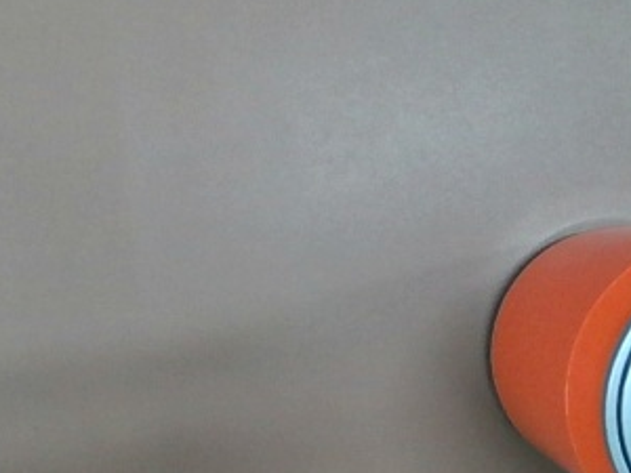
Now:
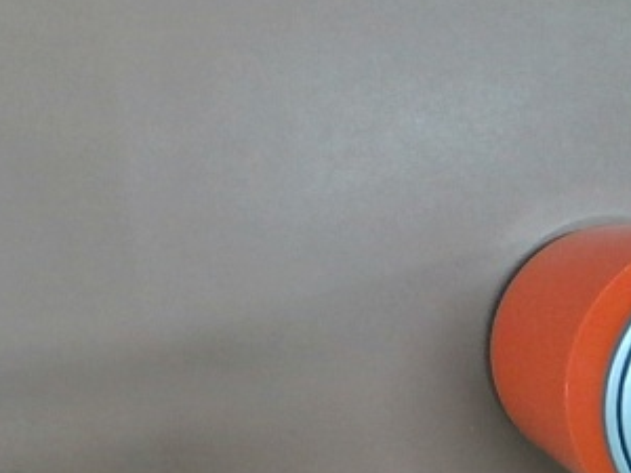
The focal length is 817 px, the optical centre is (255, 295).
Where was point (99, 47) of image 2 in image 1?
[99, 51]
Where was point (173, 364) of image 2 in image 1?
[173, 368]
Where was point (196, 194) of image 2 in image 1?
[196, 198]
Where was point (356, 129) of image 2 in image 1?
[356, 132]
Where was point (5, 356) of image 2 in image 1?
[5, 360]
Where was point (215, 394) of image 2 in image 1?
[215, 397]
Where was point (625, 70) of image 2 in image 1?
[625, 72]
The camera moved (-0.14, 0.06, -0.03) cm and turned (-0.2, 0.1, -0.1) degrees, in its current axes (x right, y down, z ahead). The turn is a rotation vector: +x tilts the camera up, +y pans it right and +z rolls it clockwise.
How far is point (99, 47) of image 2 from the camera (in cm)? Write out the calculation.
Match in image 1: (99, 51)
Lens distortion: small
Corrected for the turn = (99, 51) rotated by (0.2, -0.1, 0.1) degrees = (98, 48)
Disparity in x = 98 − 99 = -1 px, too small to triangulate
Estimated depth ≈ 61.0 cm
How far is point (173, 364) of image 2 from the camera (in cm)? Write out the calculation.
Match in image 1: (173, 368)
Lens distortion: small
Corrected for the turn = (173, 368) rotated by (0.2, -0.1, 0.1) degrees = (171, 365)
Disparity in x = 171 − 173 = -2 px, too small to triangulate
Estimated depth ≈ 63.2 cm
